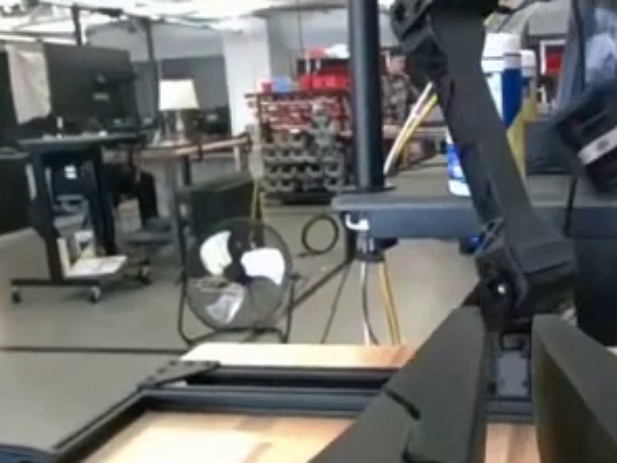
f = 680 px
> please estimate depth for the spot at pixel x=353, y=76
approximately 1.019 m
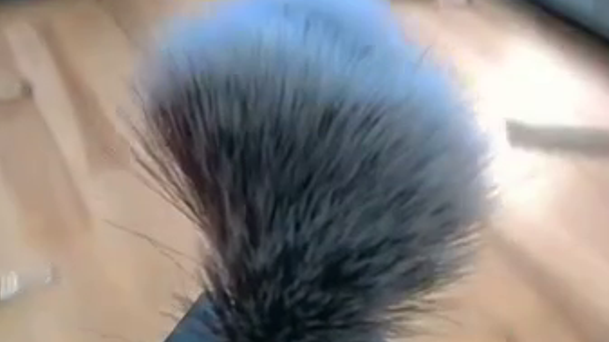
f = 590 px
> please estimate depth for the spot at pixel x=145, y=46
approximately 0.514 m
